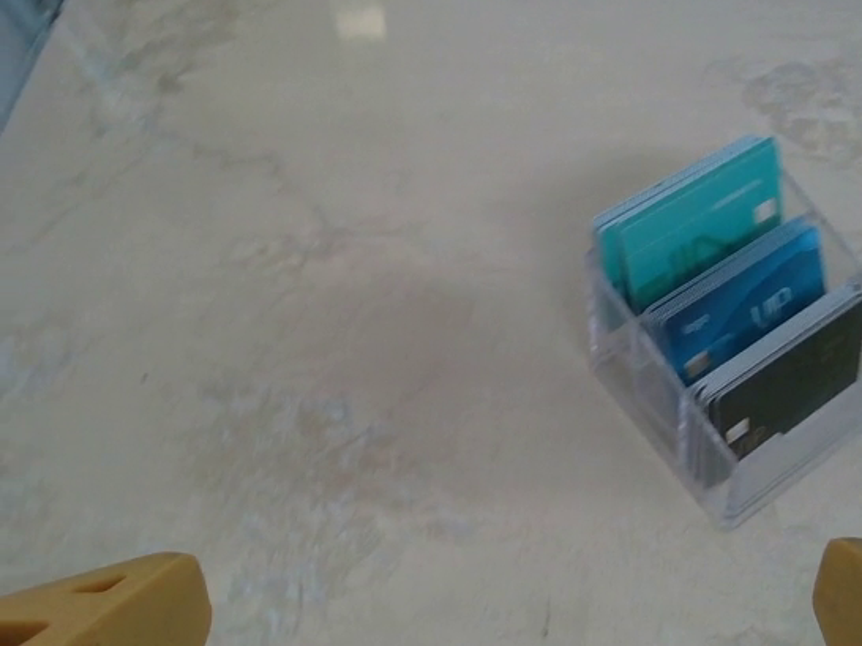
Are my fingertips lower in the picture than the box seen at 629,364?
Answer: yes
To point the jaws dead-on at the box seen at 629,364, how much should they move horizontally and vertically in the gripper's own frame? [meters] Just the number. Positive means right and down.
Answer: (0.055, 0.053)
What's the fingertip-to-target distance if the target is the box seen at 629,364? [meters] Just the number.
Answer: 0.188
